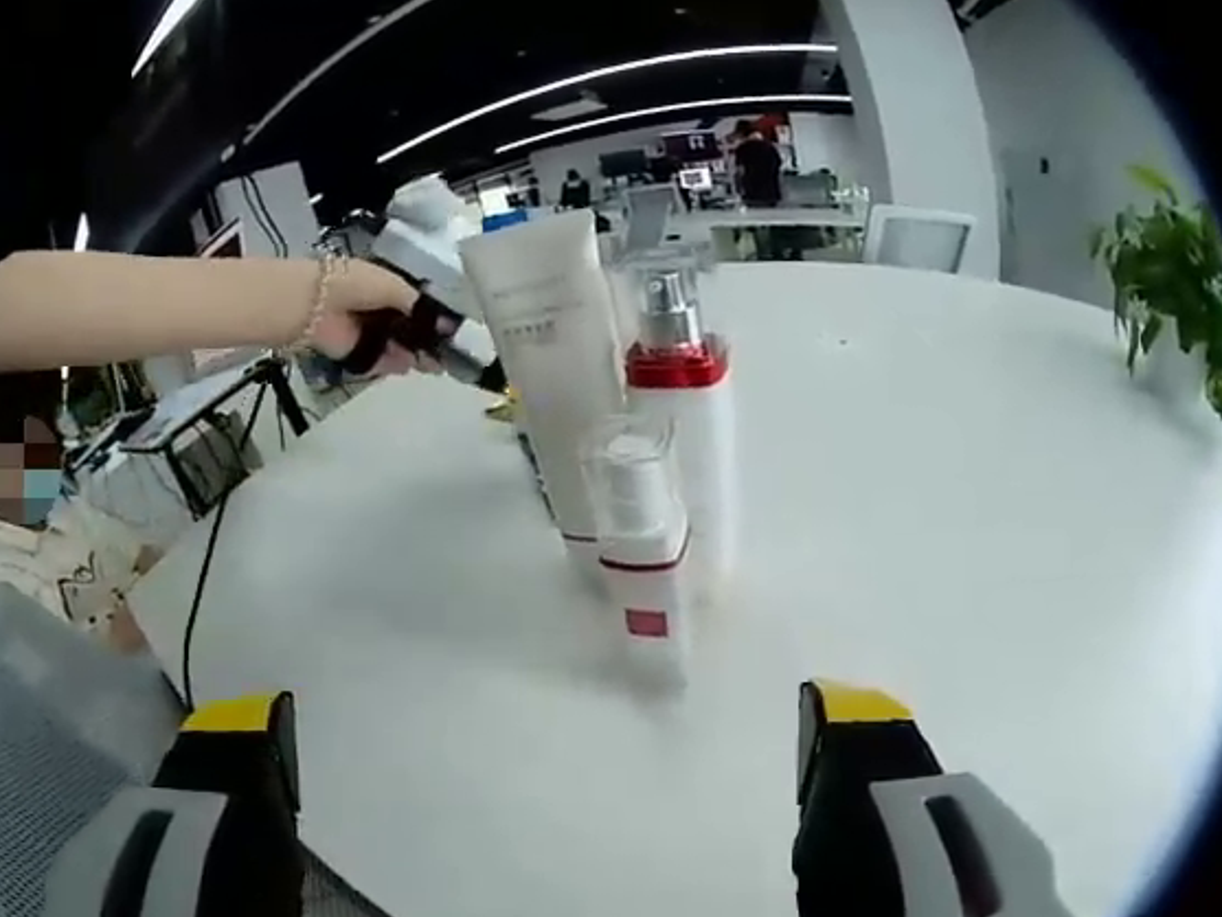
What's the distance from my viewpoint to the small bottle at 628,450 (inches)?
5.2 in
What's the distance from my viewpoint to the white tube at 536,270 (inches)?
6.8 in
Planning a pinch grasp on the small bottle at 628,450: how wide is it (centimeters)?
2.8 cm
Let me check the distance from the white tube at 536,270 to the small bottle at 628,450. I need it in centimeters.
9.1 cm
